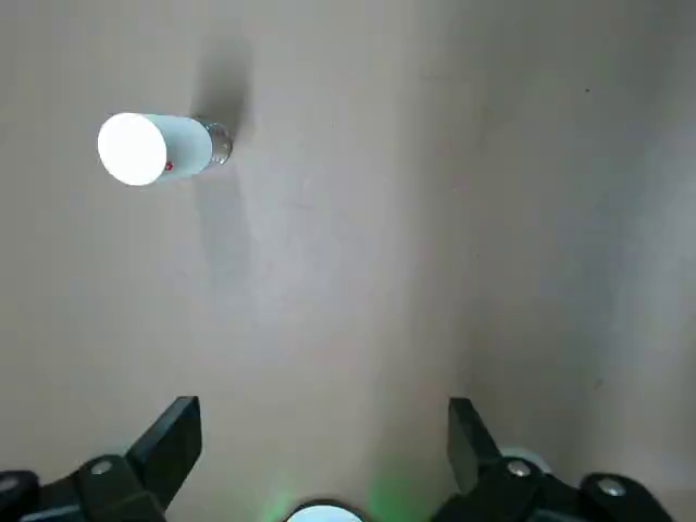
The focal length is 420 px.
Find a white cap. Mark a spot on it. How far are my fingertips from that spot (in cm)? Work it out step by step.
Where the fingertips would meet: at (327, 403), depth ~ 15.6 cm
White cap: at (132, 146), depth ~ 35.3 cm
Ahead = object depth - fingertip depth = 35.3 - 15.6 = 19.7 cm
Right of the fingertips ~ -17.5 cm
Down from the fingertips ~ -15.3 cm
Straight-line distance = sqrt(ahead**2 + right**2 + down**2) = sqrt(19.7**2 + (-17.5)**2 + (-15.3)**2) = 30.5 cm
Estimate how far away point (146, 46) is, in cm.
49.1
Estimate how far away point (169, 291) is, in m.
0.584
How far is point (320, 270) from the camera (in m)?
0.567
